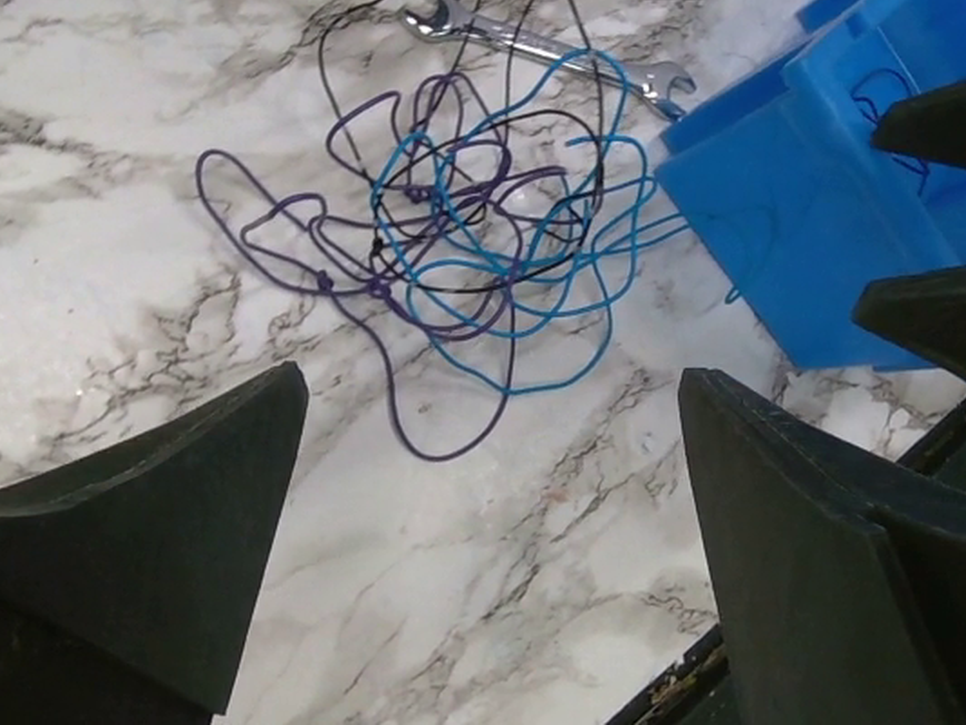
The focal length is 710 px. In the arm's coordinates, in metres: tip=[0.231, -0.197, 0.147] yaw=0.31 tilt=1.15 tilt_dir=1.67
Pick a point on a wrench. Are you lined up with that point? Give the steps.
Wrench: pixel (452, 22)
Going straight down, the gripper lands at: (361, 421)
Error right in the picture ≈ 0.028 m
Error up in the picture ≈ 0.170 m
Picture right, in the arm's axes = (cos(yaw), sin(yaw)) = (cos(0.31), sin(0.31)) = (0.952, 0.305)
Picture up, in the arm's axes = (-sin(yaw), cos(yaw)) = (-0.305, 0.952)
Move = error right * picture right + error up * picture up = 0.028 * (0.952, 0.305) + 0.170 * (-0.305, 0.952) = (-0.025, 0.170) m
Target = tip + move = (0.231, -0.197) + (-0.025, 0.170) = (0.206, -0.027) m
Length of the move = sqrt((-0.025)^2 + 0.170^2) = 0.172 m
Lined up (within 0.02 m)? 0.172 >= 0.02, so no
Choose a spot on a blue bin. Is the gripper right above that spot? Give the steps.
Blue bin: pixel (772, 173)
Going straight down, the gripper lands at: (361, 421)
Error right in the picture ≈ 0.140 m
Error up in the picture ≈ 0.096 m
Picture right, in the arm's axes = (cos(yaw), sin(yaw)) = (cos(0.31), sin(0.31)) = (0.952, 0.305)
Picture up, in the arm's axes = (-sin(yaw), cos(yaw)) = (-0.305, 0.952)
Move = error right * picture right + error up * picture up = 0.140 * (0.952, 0.305) + 0.096 * (-0.305, 0.952) = (0.104, 0.134) m
Target = tip + move = (0.231, -0.197) + (0.104, 0.134) = (0.335, -0.063) m
Length of the move = sqrt(0.104^2 + 0.134^2) = 0.170 m
Lined up (within 0.02 m)? 0.170 >= 0.02, so no
